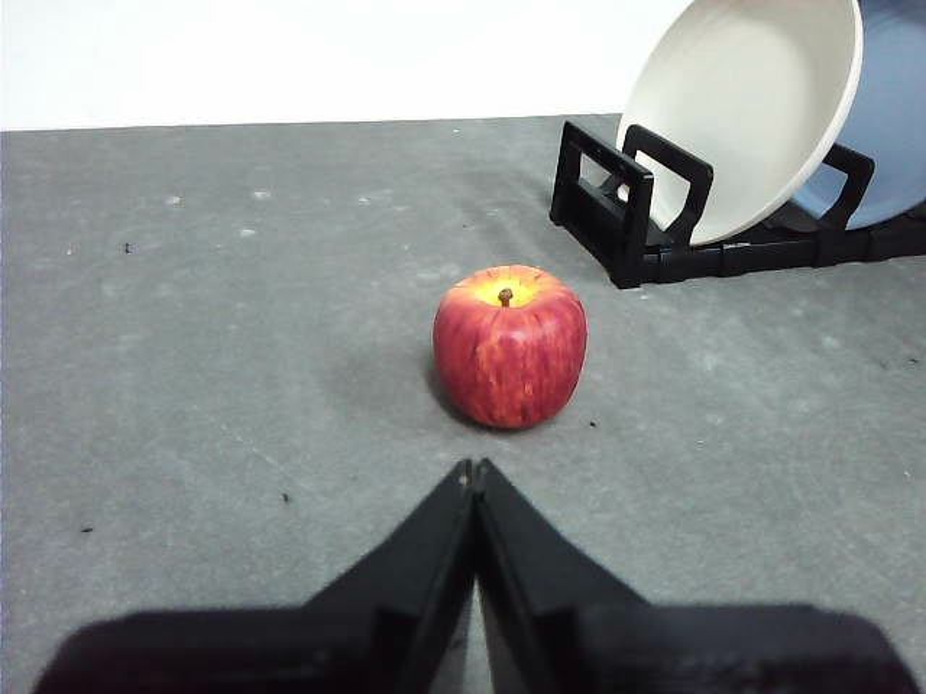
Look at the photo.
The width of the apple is 69 mm.
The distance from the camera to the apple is 277 mm.
